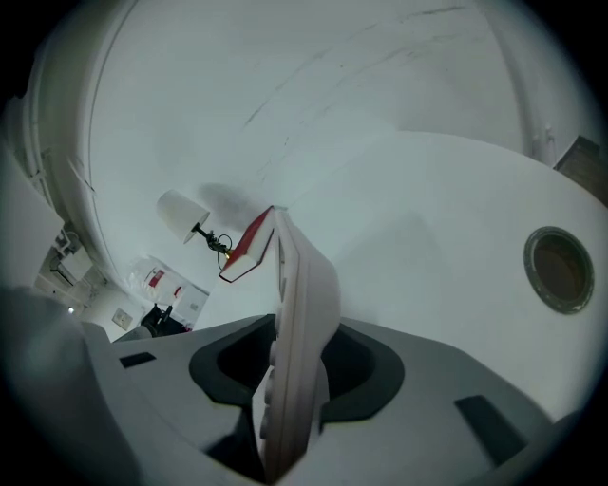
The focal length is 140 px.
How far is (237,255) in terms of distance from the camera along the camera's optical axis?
0.39 m

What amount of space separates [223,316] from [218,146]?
0.54 metres

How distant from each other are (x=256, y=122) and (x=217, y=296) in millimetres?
598

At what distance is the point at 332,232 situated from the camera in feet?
0.78

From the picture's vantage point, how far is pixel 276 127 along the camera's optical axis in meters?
0.36

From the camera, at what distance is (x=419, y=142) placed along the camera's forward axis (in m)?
0.21

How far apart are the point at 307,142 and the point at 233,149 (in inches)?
9.80

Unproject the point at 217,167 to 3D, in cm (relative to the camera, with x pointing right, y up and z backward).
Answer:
(-31.0, 27.7, -44.8)

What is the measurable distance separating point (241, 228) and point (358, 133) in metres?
0.58

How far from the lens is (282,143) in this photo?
39.2cm

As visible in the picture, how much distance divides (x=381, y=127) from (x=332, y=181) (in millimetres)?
233

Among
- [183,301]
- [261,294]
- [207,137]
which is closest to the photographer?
[261,294]

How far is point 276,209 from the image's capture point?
543 millimetres

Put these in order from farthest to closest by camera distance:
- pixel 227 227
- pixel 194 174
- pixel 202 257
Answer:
pixel 202 257, pixel 227 227, pixel 194 174

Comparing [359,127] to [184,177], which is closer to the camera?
[359,127]

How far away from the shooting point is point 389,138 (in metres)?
0.31

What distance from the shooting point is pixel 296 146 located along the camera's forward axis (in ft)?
1.30

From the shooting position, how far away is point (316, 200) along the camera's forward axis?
1.216 ft

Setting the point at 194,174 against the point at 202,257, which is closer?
the point at 194,174

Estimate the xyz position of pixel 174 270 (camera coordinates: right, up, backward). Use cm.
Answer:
(-106.0, -22.9, -95.6)

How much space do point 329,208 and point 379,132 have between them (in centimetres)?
31.4

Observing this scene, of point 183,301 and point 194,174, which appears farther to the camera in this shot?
point 183,301

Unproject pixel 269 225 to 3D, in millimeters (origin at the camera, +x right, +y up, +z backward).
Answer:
(-105, 56, -460)
